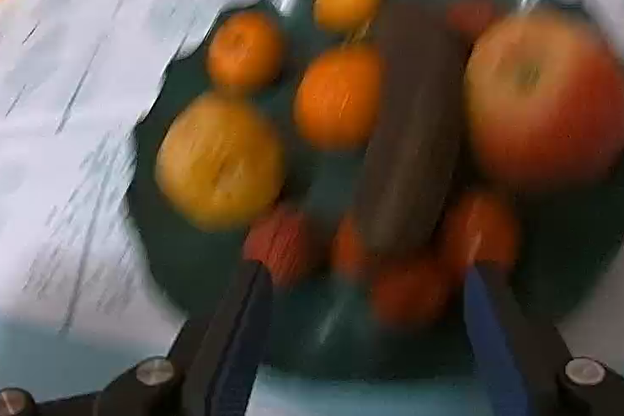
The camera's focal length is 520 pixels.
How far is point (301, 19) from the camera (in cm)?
28.8
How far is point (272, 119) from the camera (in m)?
0.259
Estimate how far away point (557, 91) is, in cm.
16.7
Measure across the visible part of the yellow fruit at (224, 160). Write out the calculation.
Actual size: about 5.3 cm
Opposite edges: (176, 208), (265, 120)
Size in the image = sqrt((265 - 176)^2 + (208 - 120)^2) = 125 px
